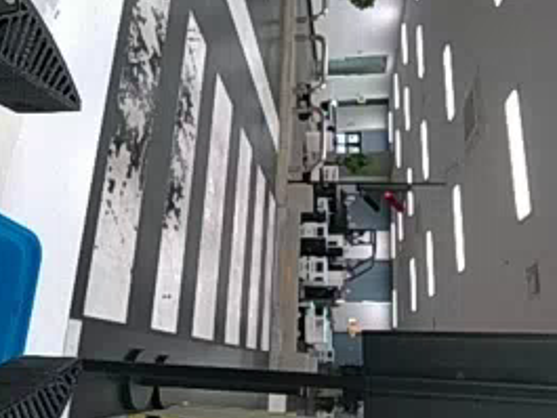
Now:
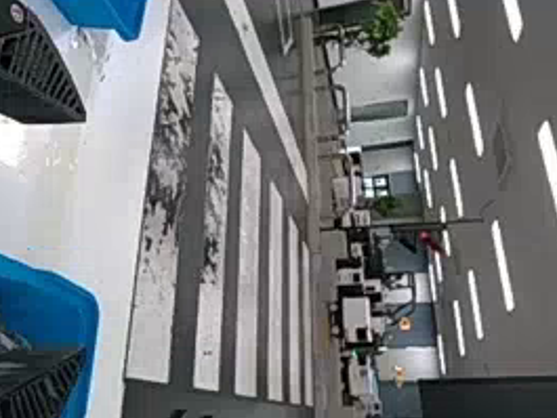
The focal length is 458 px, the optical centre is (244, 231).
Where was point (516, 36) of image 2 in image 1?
[498, 0]
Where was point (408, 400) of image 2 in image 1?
[357, 349]
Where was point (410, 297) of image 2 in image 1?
[371, 253]
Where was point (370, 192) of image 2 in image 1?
[342, 148]
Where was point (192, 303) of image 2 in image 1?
[153, 247]
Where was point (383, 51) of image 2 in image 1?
[367, 2]
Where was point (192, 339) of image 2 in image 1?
[152, 282]
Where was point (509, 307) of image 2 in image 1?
[460, 269]
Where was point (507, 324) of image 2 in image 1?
[457, 284]
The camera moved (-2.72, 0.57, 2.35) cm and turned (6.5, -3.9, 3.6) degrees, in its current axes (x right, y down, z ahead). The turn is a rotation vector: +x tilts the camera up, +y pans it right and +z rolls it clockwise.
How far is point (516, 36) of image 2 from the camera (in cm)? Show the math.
In image 1: (498, 0)
Lens distortion: small
Without the rotation = (498, 0) rotated by (-6.5, 3.9, -3.6) degrees = (512, 38)
Disparity in x = 512 - 516 = -4 px, too small to triangulate
Depth by eye ≈ 505.9 cm
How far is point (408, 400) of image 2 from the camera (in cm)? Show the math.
In image 1: (357, 349)
Lens distortion: small
Without the rotation = (357, 349) rotated by (-6.5, 3.9, -3.6) degrees = (405, 400)
Disparity in x = 405 - 408 = -3 px, too small to triangulate
Depth by eye ≈ 1086.8 cm
